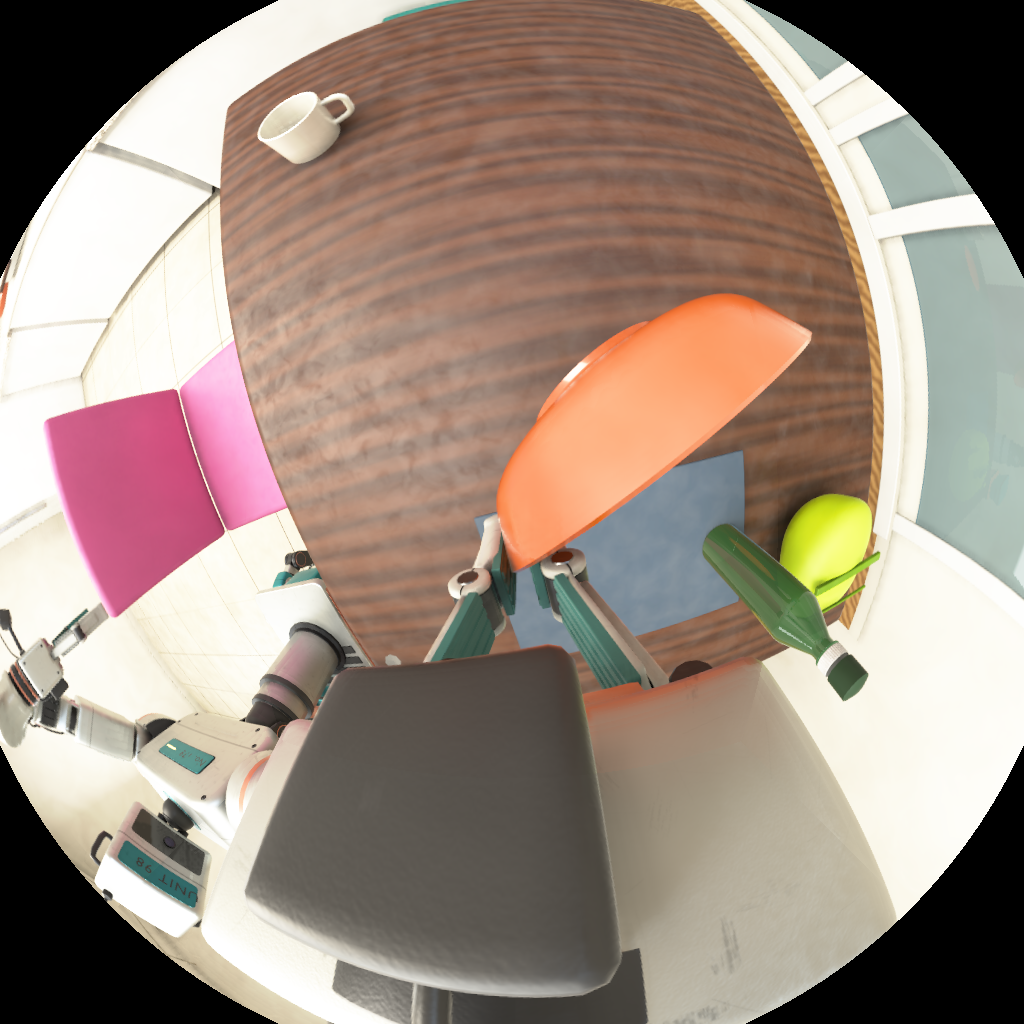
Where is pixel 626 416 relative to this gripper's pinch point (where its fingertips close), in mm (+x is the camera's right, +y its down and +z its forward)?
(25, -41, -91)

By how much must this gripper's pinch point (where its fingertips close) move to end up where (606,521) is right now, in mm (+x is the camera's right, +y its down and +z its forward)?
(124, -3, 275)

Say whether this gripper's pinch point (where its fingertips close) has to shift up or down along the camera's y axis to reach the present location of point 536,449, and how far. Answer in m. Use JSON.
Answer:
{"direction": "up", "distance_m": 0.036}

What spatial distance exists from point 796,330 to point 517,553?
0.127 meters

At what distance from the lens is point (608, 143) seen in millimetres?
250

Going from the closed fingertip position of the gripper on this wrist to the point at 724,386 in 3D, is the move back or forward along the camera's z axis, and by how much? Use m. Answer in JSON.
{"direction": "back", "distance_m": 0.104}

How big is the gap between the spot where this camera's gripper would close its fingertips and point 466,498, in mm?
280

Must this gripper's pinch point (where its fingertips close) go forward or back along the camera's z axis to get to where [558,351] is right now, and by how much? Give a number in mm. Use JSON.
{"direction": "forward", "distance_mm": 201}

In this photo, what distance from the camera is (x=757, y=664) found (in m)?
0.042

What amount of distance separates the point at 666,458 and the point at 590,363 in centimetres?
6.9

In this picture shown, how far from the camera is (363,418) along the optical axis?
15.88 inches

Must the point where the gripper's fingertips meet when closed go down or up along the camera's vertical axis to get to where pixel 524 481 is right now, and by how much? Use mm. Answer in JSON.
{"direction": "up", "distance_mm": 26}

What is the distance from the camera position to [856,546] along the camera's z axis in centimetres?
31.7

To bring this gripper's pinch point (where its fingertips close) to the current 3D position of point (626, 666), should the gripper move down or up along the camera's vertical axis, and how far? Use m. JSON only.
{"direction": "down", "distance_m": 0.020}

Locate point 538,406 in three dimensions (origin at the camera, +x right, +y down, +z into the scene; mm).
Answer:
(32, -128, 398)

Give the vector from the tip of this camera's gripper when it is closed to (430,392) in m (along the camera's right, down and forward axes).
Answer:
(-0.105, -0.163, 0.221)

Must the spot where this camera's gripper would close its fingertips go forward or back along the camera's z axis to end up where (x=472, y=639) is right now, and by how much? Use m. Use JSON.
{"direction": "back", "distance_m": 0.064}

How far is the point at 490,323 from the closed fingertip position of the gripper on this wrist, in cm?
30.8

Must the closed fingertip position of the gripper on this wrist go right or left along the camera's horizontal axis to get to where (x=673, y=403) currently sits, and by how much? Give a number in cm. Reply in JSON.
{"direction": "right", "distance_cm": 3.5}

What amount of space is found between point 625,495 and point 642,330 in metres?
0.053
